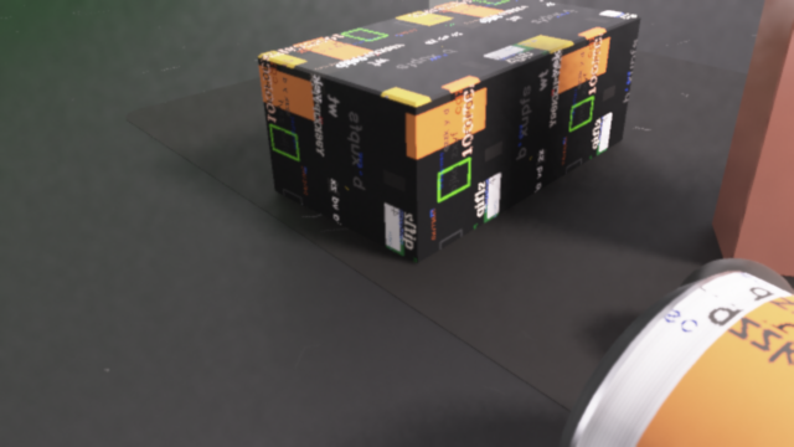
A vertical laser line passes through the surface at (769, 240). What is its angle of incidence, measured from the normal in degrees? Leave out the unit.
90

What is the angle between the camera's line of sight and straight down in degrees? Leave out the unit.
60

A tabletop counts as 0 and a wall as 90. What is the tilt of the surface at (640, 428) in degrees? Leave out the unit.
51

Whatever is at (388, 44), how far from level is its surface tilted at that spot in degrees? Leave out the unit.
0

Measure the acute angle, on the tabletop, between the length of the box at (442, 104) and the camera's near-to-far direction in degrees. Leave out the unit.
45

